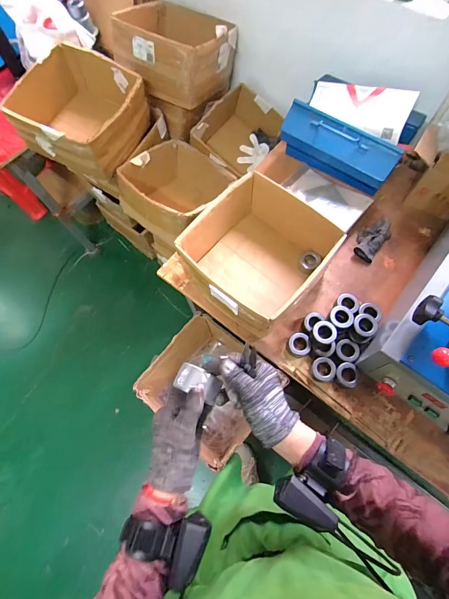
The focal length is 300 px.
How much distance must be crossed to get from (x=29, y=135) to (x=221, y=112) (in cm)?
68.1

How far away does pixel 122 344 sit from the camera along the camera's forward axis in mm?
1490

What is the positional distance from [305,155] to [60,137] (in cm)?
76.2

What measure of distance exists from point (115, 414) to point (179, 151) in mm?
1187

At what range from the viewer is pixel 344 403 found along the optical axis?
0.770 meters

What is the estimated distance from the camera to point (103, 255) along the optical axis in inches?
64.60

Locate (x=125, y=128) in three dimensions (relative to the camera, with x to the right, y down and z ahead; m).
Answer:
(-0.315, -0.541, 0.949)

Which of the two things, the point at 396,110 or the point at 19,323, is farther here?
the point at 19,323

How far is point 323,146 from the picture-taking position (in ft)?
2.874

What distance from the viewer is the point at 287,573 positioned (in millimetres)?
300

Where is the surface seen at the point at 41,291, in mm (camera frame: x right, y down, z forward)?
(-986, -45, 1618)

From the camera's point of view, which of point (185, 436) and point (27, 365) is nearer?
point (185, 436)

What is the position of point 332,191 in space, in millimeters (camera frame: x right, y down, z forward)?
(345, -345, 953)

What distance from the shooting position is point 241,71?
1124 millimetres

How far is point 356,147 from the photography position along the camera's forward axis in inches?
32.98

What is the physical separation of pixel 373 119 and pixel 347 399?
767 mm

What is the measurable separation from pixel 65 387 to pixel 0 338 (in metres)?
0.470

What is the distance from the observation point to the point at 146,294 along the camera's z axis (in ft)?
5.136

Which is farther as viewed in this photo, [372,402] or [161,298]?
[161,298]

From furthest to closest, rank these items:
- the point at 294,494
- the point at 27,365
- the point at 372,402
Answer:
the point at 27,365 → the point at 372,402 → the point at 294,494

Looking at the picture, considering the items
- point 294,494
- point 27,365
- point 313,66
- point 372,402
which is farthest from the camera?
point 27,365

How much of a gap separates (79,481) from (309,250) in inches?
54.55

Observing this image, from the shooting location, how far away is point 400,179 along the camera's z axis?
943 mm
